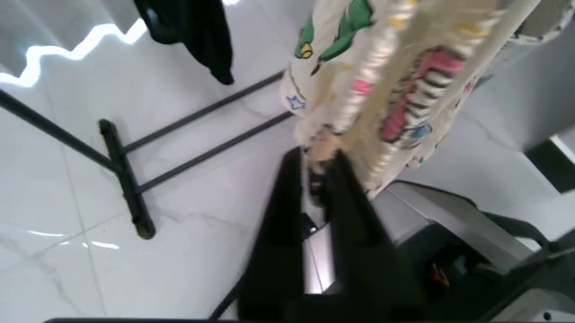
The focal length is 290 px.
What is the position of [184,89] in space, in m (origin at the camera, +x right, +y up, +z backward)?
(-0.315, 0.233, -0.924)

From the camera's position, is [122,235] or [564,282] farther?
[122,235]

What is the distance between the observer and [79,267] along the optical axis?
0.733 m

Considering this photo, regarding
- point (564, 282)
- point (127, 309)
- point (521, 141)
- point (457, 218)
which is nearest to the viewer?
point (564, 282)

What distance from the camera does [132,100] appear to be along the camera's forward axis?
2.973 feet

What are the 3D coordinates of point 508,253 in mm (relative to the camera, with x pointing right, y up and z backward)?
(400, -162, -515)

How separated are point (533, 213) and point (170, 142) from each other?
1079 millimetres

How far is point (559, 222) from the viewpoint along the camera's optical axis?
82.8 cm

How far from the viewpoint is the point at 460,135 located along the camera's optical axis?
35.12 inches

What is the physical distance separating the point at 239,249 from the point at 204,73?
22.45 inches

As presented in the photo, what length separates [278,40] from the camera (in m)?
0.995

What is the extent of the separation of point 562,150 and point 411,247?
587 millimetres

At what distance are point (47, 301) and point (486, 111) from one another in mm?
1341

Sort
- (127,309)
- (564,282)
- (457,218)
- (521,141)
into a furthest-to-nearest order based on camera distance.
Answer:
1. (521,141)
2. (127,309)
3. (457,218)
4. (564,282)

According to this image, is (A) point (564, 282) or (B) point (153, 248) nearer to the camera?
(A) point (564, 282)

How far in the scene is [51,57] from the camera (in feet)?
3.109

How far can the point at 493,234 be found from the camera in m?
0.532

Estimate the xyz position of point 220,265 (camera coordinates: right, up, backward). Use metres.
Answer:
(-0.165, -0.266, -0.757)

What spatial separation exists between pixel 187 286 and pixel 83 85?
2.327 feet

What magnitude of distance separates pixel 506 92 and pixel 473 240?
2.243 feet

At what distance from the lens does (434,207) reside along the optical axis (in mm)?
547

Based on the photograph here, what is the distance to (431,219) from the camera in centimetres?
54.1
